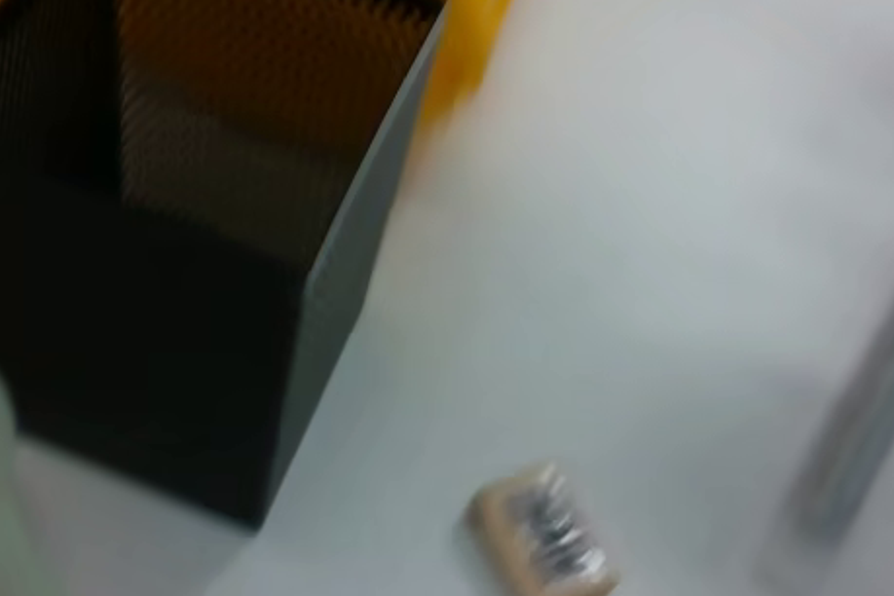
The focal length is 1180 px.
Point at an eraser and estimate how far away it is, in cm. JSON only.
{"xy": [548, 542], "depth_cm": 27.5}
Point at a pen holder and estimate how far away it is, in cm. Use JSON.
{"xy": [166, 265], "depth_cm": 20.0}
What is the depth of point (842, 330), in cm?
33.0
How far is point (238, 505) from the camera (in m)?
0.269
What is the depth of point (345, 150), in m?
0.269
